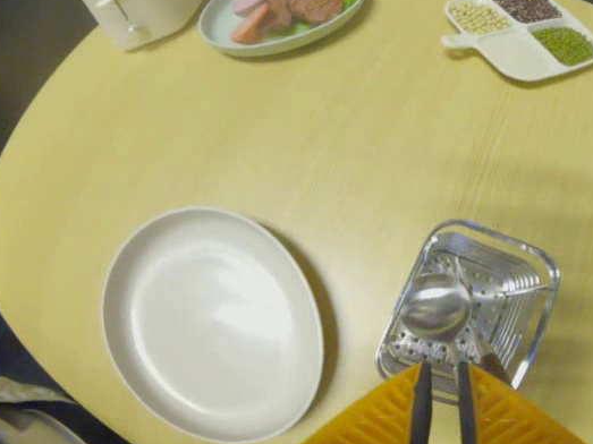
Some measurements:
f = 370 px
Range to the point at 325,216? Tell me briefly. About 30.1 cm.
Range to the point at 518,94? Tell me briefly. About 28.0 cm.
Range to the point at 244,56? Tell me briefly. About 36.5 cm.
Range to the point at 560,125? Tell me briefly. About 26.0 cm.
